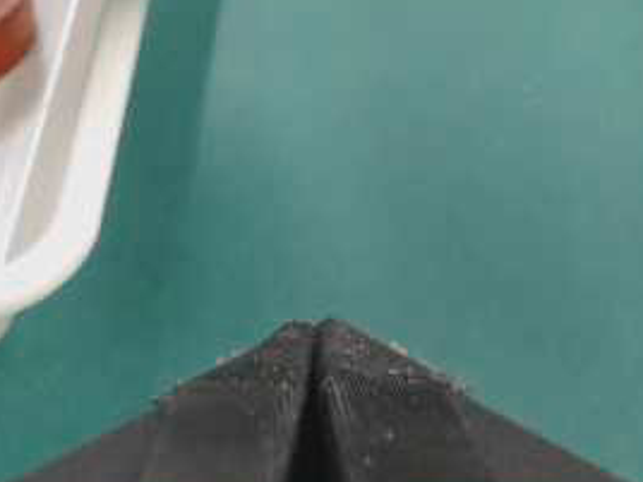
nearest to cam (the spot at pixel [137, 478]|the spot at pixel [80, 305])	the spot at pixel [137, 478]
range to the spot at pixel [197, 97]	361 mm
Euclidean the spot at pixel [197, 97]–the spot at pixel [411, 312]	82 mm
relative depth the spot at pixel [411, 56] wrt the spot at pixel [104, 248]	56 mm
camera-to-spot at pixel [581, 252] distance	333 mm
